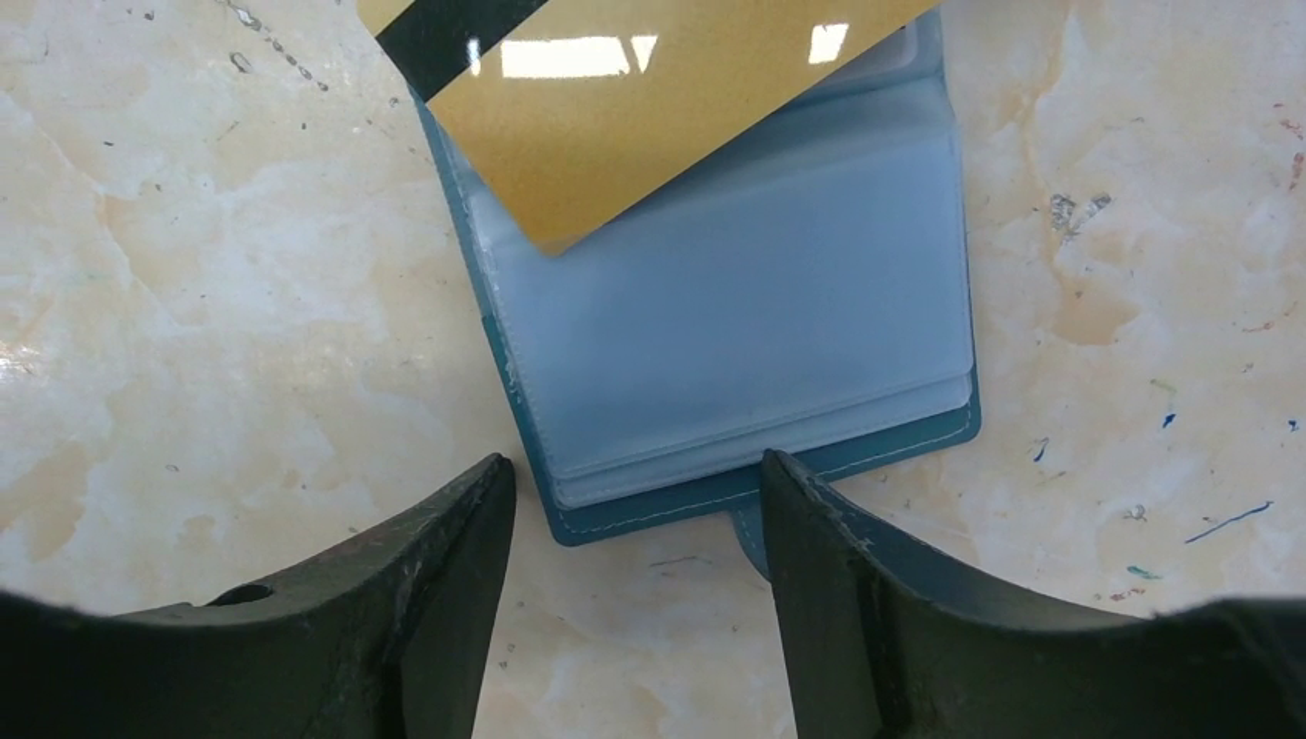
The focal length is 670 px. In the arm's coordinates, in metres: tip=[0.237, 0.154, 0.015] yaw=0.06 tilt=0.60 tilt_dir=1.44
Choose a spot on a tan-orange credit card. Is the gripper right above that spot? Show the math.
Tan-orange credit card: at (587, 93)
Spot straight below the gripper: (635, 465)
Error right in the image: about -0.009 m
Error up in the image: about 0.076 m
Image right, in the arm's axes = (cos(yaw), sin(yaw)) = (cos(0.06), sin(0.06)) = (0.998, 0.060)
Image up, in the arm's axes = (-sin(yaw), cos(yaw)) = (-0.060, 0.998)
Move = error right * image right + error up * image up = -0.009 * (0.998, 0.060) + 0.076 * (-0.060, 0.998) = (-0.014, 0.075) m
Goal = tip + move = (0.237, 0.154) + (-0.014, 0.075) = (0.223, 0.229) m
Distance to move = sqrt((-0.014)^2 + 0.075^2) = 0.076 m
Lined up (within 0.02 m)? 0.076 >= 0.02, so no
